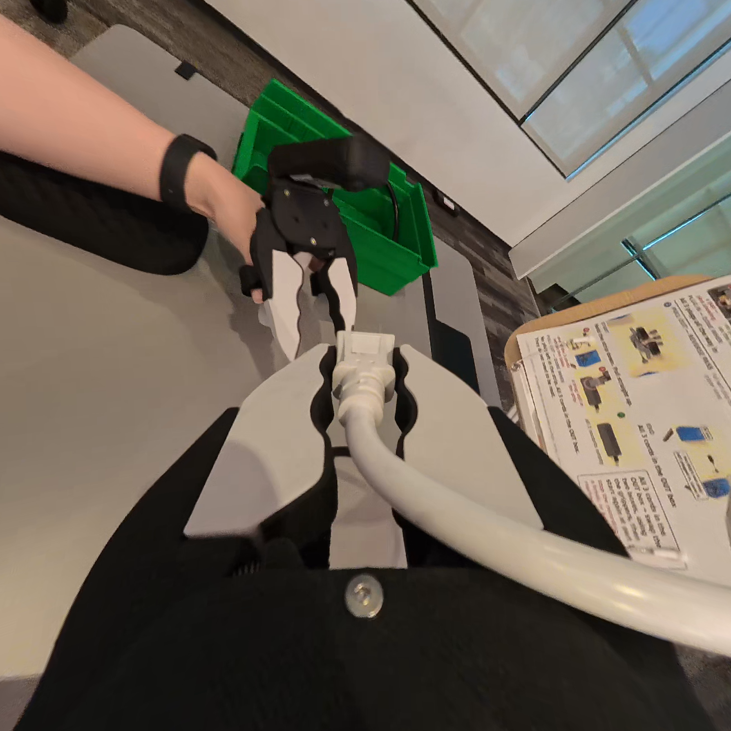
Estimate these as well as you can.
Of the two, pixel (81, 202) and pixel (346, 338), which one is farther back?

My answer is pixel (81, 202).

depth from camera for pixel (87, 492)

It's 245 mm away.

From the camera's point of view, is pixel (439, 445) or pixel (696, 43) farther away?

Pixel (696, 43) lies farther out.

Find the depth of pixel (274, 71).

2195 mm, roughly.

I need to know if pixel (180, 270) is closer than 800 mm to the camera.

Yes

